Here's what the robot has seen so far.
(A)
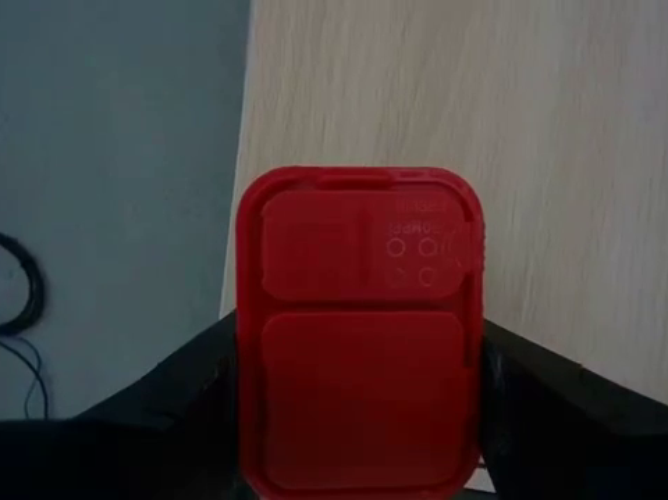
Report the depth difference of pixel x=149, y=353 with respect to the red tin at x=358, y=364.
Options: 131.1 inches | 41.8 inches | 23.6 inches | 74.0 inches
41.8 inches
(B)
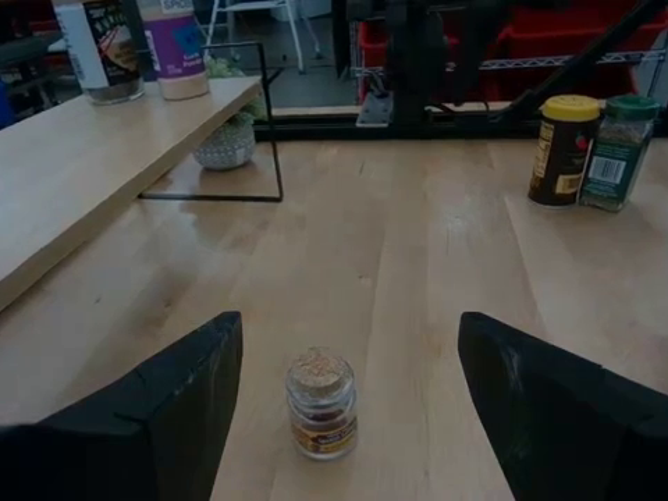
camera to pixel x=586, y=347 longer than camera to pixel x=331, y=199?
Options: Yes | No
No
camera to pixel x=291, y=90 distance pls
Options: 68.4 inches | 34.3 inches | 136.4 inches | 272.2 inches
136.4 inches
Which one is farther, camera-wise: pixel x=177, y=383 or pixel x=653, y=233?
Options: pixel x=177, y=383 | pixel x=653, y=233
pixel x=653, y=233
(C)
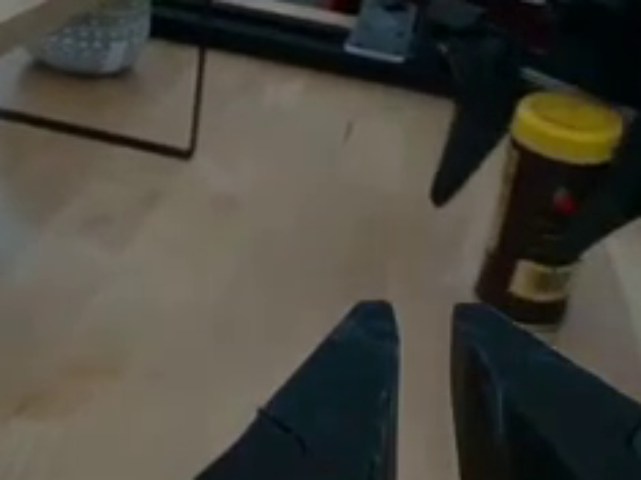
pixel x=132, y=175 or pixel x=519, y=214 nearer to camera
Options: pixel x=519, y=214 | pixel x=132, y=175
pixel x=519, y=214
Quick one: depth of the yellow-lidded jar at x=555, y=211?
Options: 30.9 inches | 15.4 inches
15.4 inches
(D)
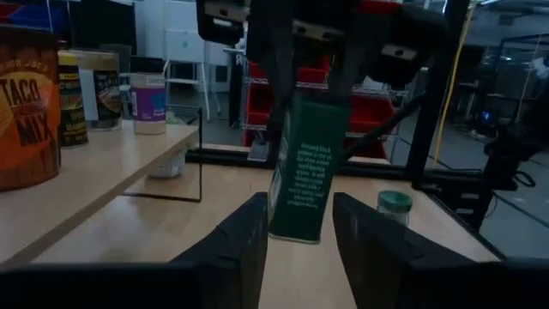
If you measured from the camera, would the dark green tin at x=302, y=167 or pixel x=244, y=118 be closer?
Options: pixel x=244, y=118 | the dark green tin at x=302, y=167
the dark green tin at x=302, y=167
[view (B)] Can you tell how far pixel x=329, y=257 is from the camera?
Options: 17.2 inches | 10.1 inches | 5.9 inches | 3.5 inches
17.2 inches
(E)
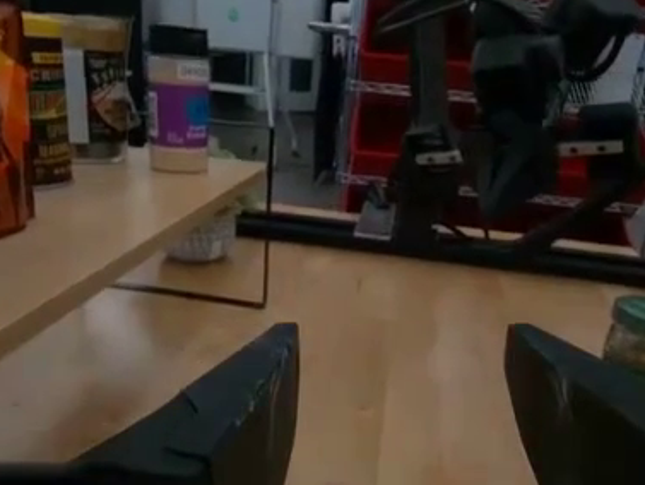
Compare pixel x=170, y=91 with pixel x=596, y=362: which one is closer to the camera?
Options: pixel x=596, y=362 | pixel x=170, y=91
pixel x=596, y=362
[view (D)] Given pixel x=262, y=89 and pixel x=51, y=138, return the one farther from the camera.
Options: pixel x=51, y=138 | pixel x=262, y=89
pixel x=262, y=89
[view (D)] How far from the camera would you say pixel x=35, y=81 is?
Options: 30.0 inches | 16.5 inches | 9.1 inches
9.1 inches
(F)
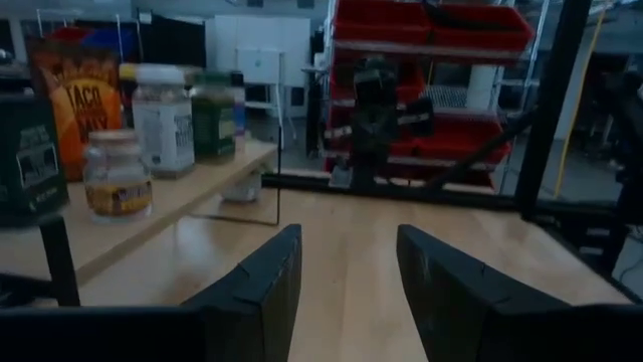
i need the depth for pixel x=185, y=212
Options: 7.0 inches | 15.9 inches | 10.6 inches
10.6 inches
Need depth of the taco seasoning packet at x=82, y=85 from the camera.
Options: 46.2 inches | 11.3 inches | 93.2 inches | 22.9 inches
11.3 inches
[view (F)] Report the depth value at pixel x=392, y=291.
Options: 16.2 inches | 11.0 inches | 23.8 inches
16.2 inches
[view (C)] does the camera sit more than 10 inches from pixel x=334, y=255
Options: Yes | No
Yes
